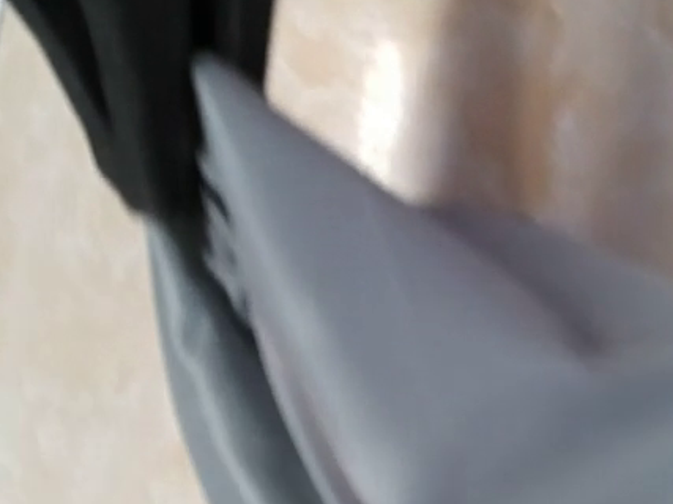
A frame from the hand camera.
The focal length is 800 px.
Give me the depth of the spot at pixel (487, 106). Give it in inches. Estimated at 7.1 in.
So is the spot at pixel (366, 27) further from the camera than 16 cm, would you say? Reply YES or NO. YES
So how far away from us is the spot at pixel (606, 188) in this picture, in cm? It's roughly 16.7 cm from the lens.
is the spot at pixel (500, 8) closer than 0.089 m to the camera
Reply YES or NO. NO
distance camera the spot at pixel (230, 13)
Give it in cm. Depth: 10.1 cm.
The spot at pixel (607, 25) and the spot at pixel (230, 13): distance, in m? roughly 0.105 m
